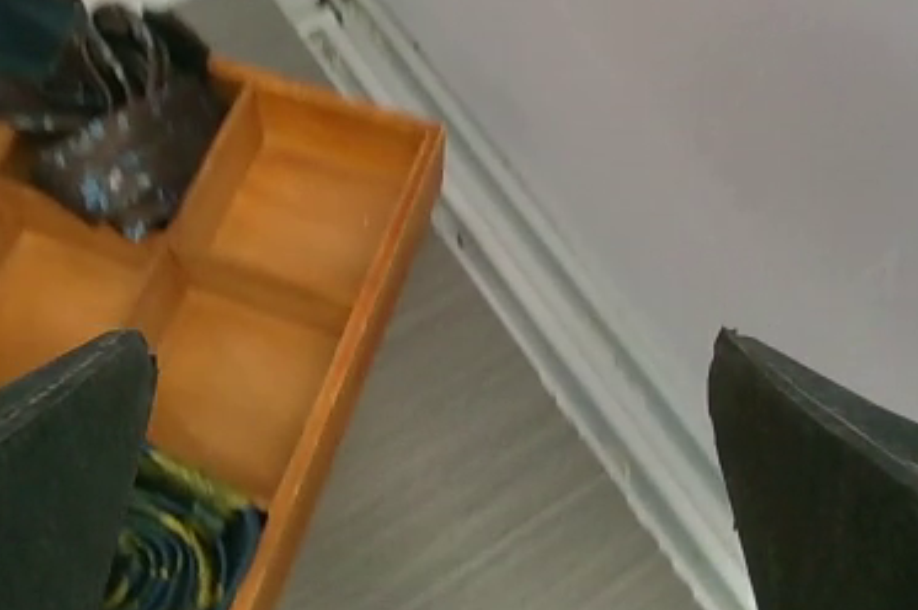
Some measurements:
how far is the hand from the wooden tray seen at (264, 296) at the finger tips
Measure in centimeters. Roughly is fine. 26 centimeters.
